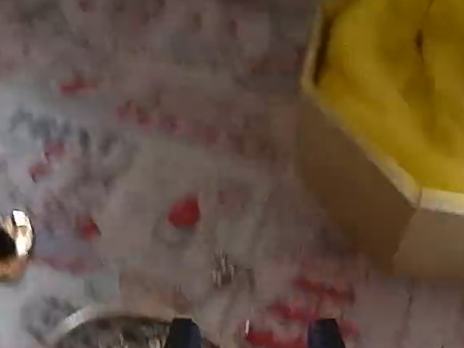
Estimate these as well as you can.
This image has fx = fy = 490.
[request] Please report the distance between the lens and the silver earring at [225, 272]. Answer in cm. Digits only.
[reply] 14.8
